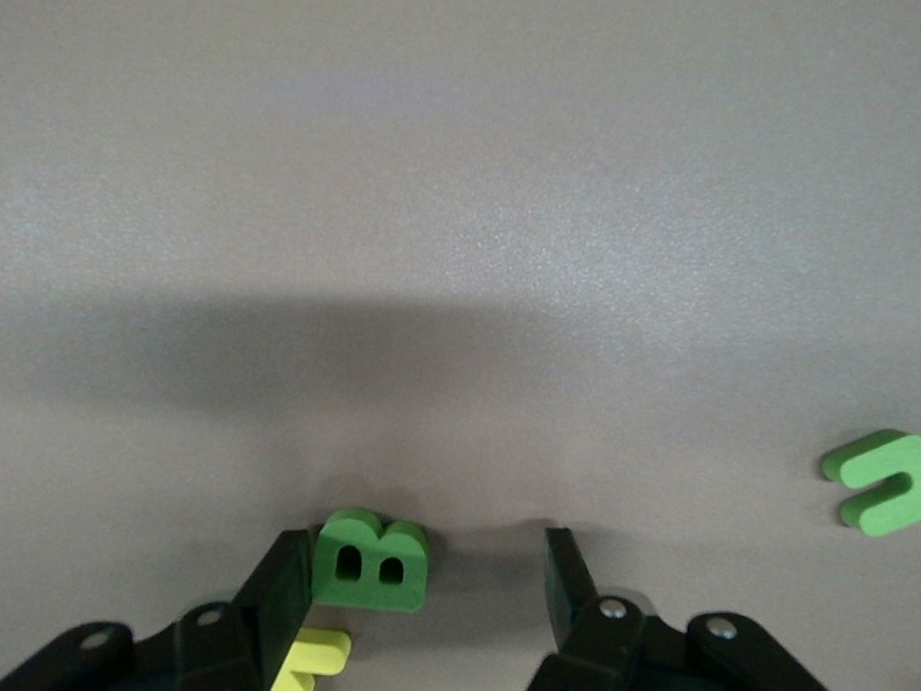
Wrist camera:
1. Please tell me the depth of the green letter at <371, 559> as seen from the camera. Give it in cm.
The camera is 15.0 cm from the green letter at <371, 559>.
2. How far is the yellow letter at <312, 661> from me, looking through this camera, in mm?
152 mm.
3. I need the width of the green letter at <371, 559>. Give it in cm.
Probably around 3.1 cm.
